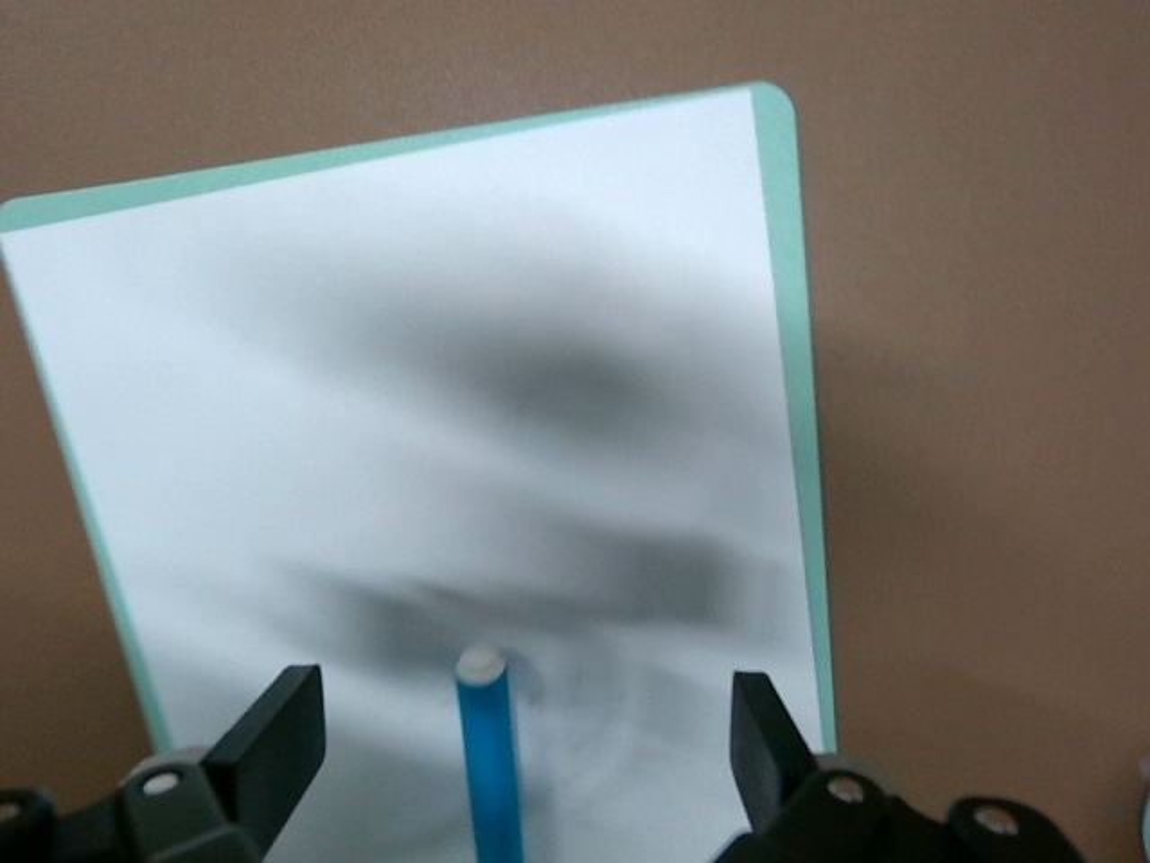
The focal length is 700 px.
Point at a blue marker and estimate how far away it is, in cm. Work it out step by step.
Position in the image: (486, 754)
Edge pixels: (464, 759), (515, 753)
Size in the image = √((515 − 464)² + (759 − 753)²) = 51 px
Physical size ≈ 1.6 cm
Depth = focal length × physical size / size in the image = 700 × 1.6 / 51 = 22.0 cm
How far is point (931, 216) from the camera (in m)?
0.188
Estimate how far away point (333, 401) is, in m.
0.202
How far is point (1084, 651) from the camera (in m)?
0.214
